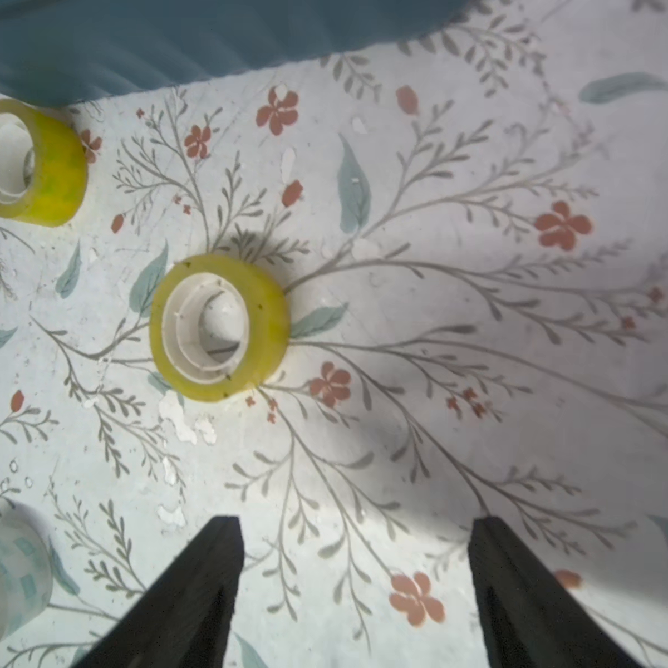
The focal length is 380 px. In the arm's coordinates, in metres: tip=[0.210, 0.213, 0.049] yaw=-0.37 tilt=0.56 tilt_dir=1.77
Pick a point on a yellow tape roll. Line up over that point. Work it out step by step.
Yellow tape roll: pixel (19, 163)
Going straight down, the gripper lands at: (390, 484)
Offset right in the picture ≈ -0.173 m
Offset up in the picture ≈ 0.120 m
Picture right, in the arm's axes = (cos(yaw), sin(yaw)) = (cos(-0.37), sin(-0.37)) = (0.932, -0.362)
Picture up, in the arm's axes = (-sin(yaw), cos(yaw)) = (0.362, 0.932)
Move = offset right × picture right + offset up × picture up = -0.173 × (0.932, -0.362) + 0.120 × (0.362, 0.932) = (-0.118, 0.174) m
Goal = tip + move = (0.210, 0.213) + (-0.118, 0.174) = (0.092, 0.387) m
Distance to move = √((-0.118)² + 0.174²) = 0.210 m
Already lined up (within 0.02 m)? 0.210 ≥ 0.02, so no
